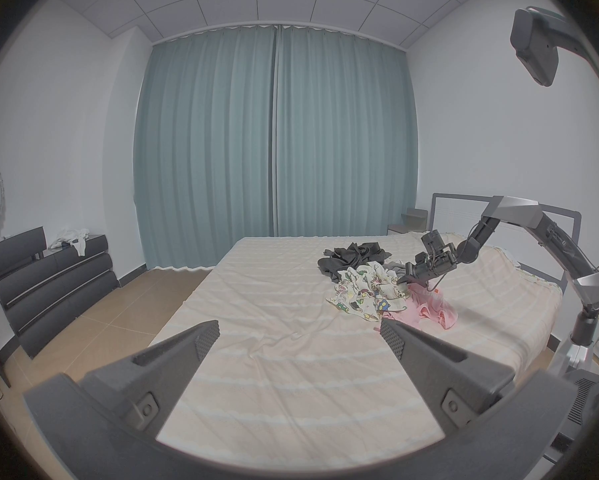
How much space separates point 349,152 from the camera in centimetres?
162.6

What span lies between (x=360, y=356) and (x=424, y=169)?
2.17m

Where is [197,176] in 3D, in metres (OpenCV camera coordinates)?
(-1.027, -0.634, 1.511)

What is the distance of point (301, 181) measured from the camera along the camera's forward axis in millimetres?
1645

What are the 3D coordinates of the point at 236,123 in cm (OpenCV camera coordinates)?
(-60.9, -113.8, 141.8)

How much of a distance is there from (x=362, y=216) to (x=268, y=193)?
1.03m

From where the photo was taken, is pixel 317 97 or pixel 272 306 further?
pixel 317 97

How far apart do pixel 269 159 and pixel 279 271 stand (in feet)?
3.92

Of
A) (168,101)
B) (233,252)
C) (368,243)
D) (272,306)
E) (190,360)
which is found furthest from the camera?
(168,101)

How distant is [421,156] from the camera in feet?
5.48

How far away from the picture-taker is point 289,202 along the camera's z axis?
5.523 ft

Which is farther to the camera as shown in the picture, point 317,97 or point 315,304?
point 317,97

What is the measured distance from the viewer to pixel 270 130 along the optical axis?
147.7cm

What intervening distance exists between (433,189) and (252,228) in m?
2.01

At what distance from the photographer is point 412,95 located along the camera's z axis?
151.2 cm

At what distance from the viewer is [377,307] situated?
0.51 meters

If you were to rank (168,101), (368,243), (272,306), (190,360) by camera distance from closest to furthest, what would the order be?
1. (190,360)
2. (272,306)
3. (368,243)
4. (168,101)

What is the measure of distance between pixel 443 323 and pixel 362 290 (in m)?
0.30

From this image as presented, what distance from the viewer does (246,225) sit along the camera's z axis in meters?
1.69

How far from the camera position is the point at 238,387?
0.27 m

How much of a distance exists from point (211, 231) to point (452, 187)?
2490mm

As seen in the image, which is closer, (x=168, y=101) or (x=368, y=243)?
(x=368, y=243)

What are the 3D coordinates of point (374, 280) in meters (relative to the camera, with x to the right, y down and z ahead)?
(0.272, 0.148, 0.590)
